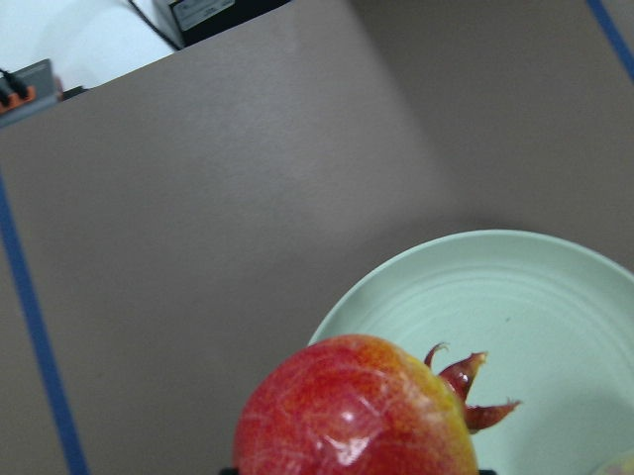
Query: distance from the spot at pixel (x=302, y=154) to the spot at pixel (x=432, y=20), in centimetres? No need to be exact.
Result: 13 centimetres
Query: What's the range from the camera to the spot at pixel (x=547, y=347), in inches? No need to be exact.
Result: 10 inches
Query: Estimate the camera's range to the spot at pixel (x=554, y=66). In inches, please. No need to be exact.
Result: 12 inches
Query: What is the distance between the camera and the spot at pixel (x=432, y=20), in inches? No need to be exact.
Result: 12 inches
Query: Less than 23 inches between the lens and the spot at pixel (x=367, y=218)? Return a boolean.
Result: true
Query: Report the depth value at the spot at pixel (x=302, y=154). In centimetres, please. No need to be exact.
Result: 29 centimetres
